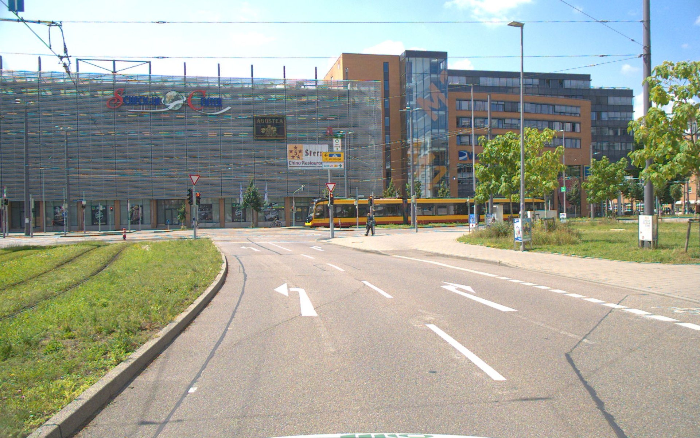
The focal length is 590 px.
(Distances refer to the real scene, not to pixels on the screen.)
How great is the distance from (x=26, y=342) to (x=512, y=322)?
253 inches

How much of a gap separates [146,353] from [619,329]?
6.20 metres

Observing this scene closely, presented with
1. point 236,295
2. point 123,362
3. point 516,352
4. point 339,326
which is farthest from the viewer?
point 236,295

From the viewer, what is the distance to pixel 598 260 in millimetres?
18546

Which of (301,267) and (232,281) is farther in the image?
(301,267)

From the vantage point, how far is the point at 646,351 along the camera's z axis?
6792 millimetres

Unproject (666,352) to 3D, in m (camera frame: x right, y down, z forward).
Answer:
(3.55, 1.50, 6.73)

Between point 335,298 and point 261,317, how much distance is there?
248 centimetres

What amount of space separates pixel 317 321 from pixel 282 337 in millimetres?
1265

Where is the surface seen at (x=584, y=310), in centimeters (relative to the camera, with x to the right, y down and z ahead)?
(393, 155, 1009)

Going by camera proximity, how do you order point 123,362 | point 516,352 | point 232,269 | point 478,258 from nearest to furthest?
point 123,362 < point 516,352 < point 232,269 < point 478,258

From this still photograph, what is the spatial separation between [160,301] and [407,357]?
16.5ft

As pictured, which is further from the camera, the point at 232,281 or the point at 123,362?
the point at 232,281

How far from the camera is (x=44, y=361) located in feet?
19.9

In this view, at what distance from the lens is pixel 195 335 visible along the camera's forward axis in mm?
7878

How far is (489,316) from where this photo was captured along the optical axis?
9316 millimetres

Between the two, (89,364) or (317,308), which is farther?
(317,308)

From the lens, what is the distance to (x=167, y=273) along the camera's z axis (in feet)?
50.6

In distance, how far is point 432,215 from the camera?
252 feet

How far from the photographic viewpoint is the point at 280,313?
31.8 ft

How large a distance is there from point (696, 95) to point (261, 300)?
14678 mm

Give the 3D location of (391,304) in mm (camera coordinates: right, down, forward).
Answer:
(645, 1532, 10584)

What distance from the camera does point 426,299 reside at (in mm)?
11282
